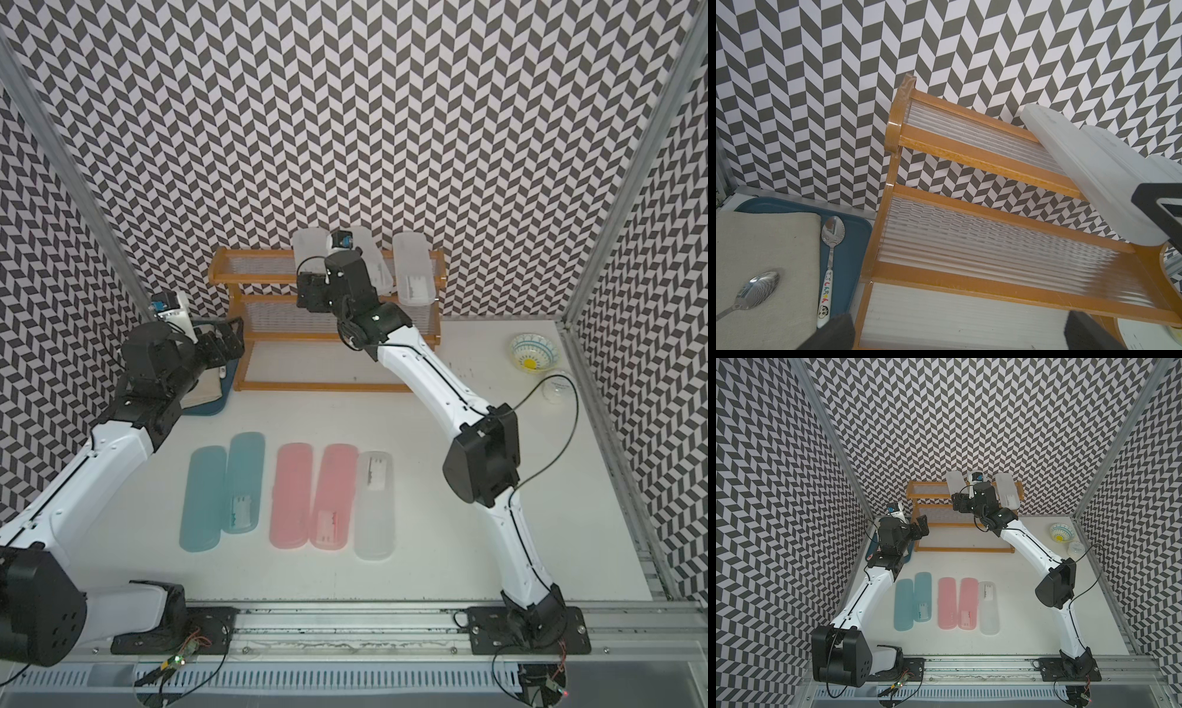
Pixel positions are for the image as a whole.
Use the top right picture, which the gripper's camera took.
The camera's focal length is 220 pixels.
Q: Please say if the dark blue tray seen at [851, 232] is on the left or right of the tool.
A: left
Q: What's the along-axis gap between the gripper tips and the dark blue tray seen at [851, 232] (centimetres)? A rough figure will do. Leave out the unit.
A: 29
